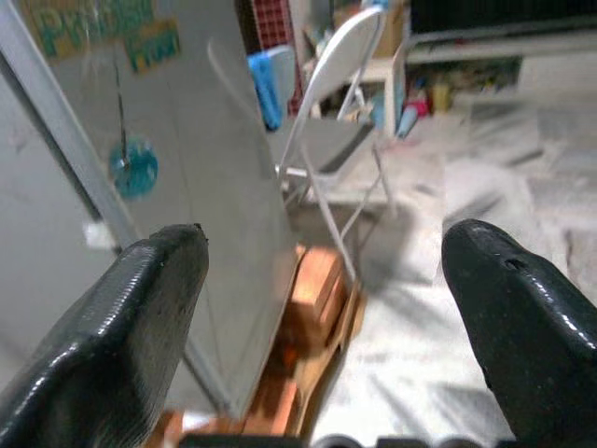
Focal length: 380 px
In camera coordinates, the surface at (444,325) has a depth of 103.5 cm.
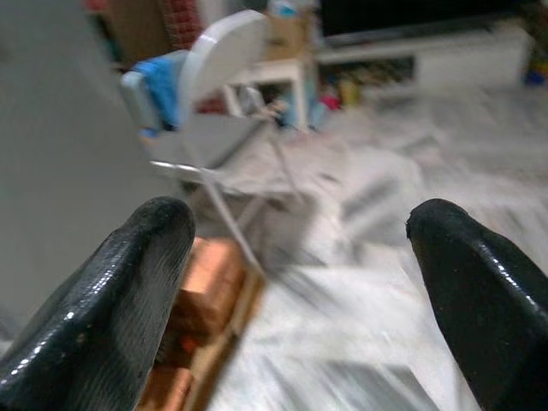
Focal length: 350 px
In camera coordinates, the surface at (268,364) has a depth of 91.4 cm.
